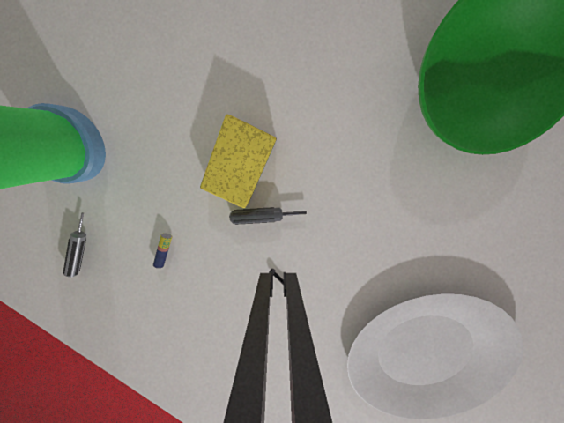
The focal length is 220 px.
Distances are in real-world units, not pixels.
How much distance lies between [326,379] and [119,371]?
36.4 centimetres

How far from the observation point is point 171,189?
288 mm

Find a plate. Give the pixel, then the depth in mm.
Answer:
(434, 356), 350 mm

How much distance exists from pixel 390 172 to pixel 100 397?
8.684ft

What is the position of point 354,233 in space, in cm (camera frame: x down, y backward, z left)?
(3.0, -29.7, -9.7)

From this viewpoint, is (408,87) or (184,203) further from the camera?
(184,203)

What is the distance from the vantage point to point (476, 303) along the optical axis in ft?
0.98

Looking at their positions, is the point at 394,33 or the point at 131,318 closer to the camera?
the point at 394,33

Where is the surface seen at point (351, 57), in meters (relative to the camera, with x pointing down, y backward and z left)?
(-0.163, -0.236, -0.073)

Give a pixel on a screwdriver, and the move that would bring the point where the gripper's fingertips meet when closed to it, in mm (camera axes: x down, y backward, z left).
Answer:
(259, 215), offset (-37, -132, 25)

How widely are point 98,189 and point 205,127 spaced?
0.17 meters

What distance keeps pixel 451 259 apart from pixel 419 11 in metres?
0.29

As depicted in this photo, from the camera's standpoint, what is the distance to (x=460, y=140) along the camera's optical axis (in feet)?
0.77

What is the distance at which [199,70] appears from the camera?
24.5cm

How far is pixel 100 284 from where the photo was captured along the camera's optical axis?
0.34m

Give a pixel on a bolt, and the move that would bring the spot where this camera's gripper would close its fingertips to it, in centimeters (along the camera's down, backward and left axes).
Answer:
(277, 275), offset (4.9, -17.1, 0.4)

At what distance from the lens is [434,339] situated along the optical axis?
1.115 feet

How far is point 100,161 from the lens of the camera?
10.74 inches

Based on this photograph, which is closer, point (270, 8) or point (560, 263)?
point (270, 8)

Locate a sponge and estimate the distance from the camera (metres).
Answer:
(237, 161), 0.246 metres

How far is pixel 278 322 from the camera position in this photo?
1.139 feet

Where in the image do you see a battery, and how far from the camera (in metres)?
[162, 250], 0.300 metres

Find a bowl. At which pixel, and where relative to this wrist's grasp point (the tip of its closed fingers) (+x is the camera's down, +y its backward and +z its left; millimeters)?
(494, 74), offset (-184, -88, -224)
